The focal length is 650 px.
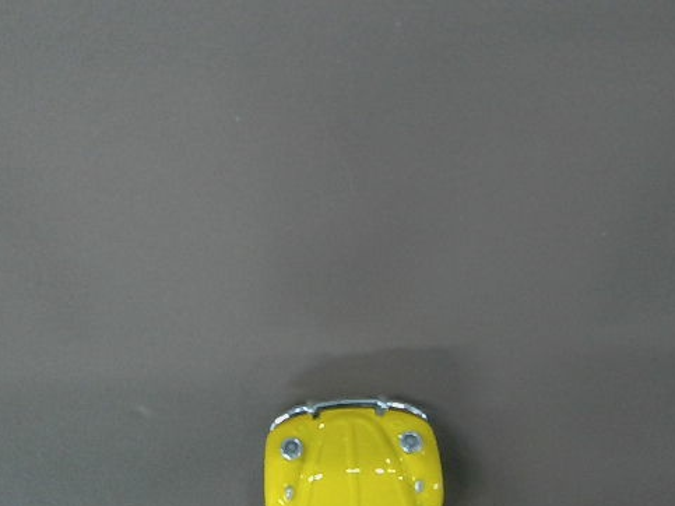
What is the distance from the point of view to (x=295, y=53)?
0.168m

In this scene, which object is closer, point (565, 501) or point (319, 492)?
point (319, 492)

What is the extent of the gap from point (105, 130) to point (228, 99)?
1.33 inches

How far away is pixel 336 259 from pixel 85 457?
0.096 meters

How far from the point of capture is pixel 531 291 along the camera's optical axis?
0.616ft

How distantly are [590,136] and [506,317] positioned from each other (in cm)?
5.5

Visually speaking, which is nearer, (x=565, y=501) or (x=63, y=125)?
(x=63, y=125)

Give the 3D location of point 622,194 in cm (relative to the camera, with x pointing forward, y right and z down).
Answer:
(18.3, 7.8, -1.6)

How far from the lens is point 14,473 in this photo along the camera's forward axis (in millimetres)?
191

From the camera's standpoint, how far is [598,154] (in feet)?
0.590

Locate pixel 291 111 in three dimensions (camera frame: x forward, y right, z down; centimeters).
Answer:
(17.1, -1.2, -3.8)

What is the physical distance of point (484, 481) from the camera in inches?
7.95

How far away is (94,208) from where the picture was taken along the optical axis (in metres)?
0.174

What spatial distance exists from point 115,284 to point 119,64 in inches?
2.35

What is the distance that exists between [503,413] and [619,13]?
11.5 cm

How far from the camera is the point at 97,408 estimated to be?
18.8 centimetres

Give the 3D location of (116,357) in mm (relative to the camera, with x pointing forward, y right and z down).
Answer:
(185, -64, 30)

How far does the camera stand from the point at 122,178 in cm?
17.2

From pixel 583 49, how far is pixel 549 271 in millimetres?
60

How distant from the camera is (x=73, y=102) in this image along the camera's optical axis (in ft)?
0.547
